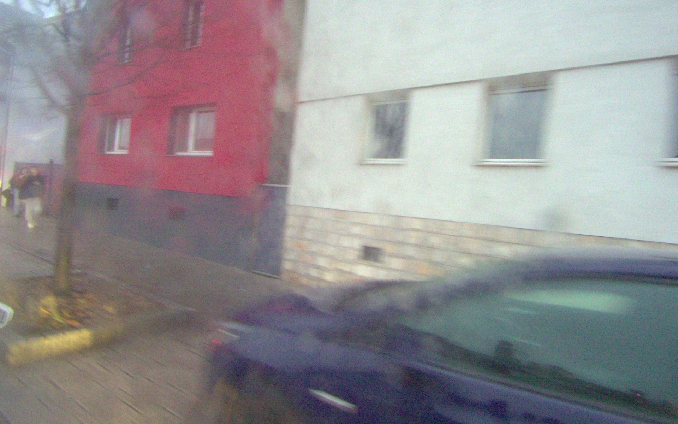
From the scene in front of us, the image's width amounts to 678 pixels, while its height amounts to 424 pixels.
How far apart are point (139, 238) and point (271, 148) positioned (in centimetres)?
470

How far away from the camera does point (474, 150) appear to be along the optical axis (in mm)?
4880

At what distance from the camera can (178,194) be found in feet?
28.1

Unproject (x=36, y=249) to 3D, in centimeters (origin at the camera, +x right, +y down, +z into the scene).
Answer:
(-617, 55, 709)

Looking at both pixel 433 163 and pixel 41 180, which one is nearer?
pixel 433 163

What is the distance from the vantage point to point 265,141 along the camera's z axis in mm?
7428

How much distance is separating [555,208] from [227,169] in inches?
247

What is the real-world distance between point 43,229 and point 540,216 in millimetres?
11972

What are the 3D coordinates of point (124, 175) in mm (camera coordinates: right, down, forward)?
(-6089, -1263, 9821)

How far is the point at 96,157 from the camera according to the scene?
1063cm

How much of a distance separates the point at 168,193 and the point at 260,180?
2.95m

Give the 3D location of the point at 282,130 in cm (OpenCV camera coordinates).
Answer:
(-131, -198, 785)

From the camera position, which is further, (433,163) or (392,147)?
(392,147)

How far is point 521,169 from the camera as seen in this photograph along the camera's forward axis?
4547mm

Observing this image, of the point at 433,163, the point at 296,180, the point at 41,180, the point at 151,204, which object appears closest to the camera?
the point at 433,163

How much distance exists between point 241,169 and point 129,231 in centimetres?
446

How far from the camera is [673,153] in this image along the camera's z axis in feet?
12.9

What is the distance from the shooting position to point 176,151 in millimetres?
9041

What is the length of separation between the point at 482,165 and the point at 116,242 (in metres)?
9.00

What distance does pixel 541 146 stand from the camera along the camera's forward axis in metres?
4.66

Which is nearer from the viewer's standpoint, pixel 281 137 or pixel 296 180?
pixel 296 180

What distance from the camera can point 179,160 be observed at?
8626mm

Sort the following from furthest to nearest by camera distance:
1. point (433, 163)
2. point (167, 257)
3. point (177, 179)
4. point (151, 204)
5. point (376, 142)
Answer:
point (151, 204), point (177, 179), point (167, 257), point (376, 142), point (433, 163)
